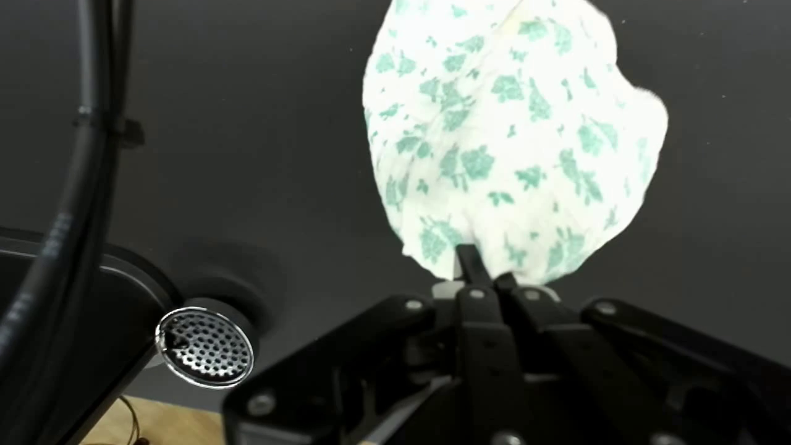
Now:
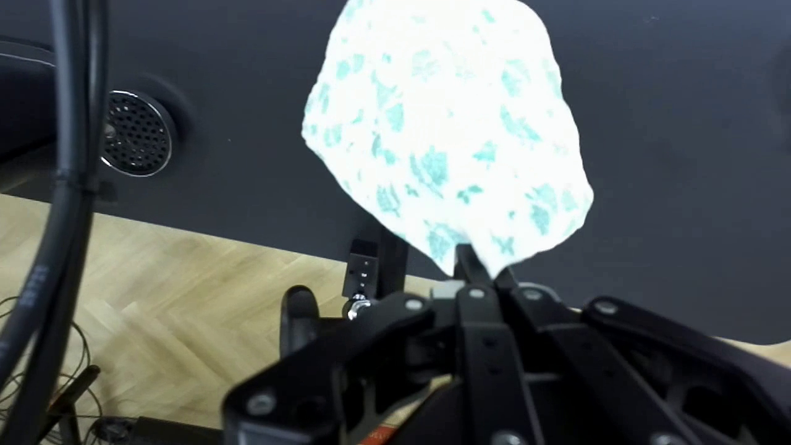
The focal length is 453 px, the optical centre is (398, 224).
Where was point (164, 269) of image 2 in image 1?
hidden
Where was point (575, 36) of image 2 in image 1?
[763, 236]
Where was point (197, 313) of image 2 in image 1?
hidden
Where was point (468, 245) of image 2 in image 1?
moved
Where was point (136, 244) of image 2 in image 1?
hidden
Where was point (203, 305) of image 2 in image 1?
hidden
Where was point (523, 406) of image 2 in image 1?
on the gripper
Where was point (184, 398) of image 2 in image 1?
out of view
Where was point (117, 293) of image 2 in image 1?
hidden
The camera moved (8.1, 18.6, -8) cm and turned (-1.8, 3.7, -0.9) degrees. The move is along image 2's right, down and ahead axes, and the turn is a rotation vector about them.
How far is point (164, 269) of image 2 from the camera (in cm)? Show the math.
Match in image 1: hidden, so can't triangulate
Depth: about 148.0 cm
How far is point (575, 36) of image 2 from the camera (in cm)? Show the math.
Match in image 1: (763, 236)
Lens distortion: small
Without the rotation = (763, 236) rotated by (1.8, -3.7, 0.9) degrees = (717, 227)
Parallax in y = 227 - 36 = 191 px
Pixels from centre = 227 - 224 = 3 px
Depth = (focal length * move down - pixels from centre * move ahead) / parallax = (453 * 18.6 - 3 * (-8)) / 191 = (8425.8 - (-24)) / 191 = 8449.8 / 191 = 44.2 cm
